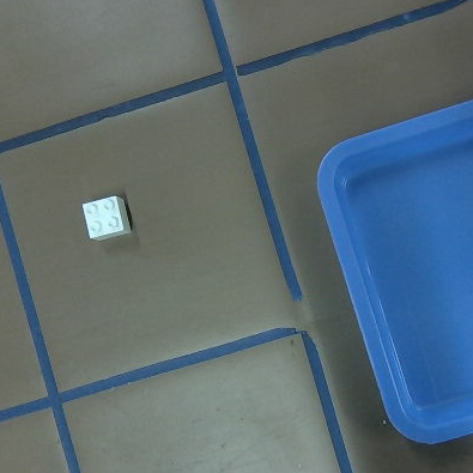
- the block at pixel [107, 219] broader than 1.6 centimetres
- yep
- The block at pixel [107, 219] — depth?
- 495 millimetres
